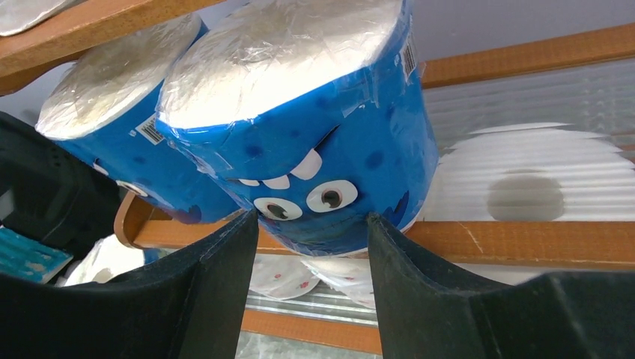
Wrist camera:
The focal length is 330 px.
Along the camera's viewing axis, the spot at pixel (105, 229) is 45.5 cm out.
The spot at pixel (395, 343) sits 8.8 cm from the camera.
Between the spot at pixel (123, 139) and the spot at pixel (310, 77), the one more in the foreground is the spot at pixel (310, 77).
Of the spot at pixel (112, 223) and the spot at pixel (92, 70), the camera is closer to the spot at pixel (92, 70).
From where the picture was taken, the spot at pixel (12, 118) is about 45.8 cm away.
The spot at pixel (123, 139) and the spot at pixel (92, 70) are 5.6 cm apart.
